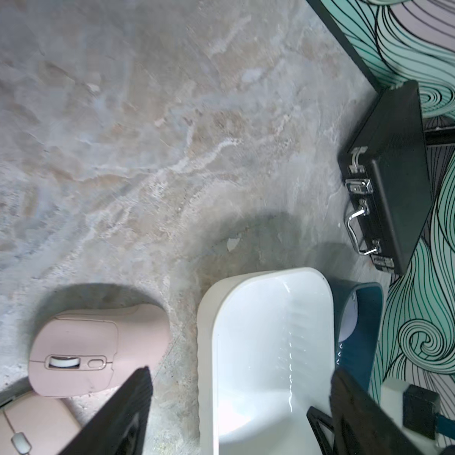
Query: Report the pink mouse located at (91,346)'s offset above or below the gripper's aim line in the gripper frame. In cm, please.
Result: down by 6.7 cm
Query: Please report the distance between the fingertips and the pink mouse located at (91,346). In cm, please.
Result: approx. 14.6 cm
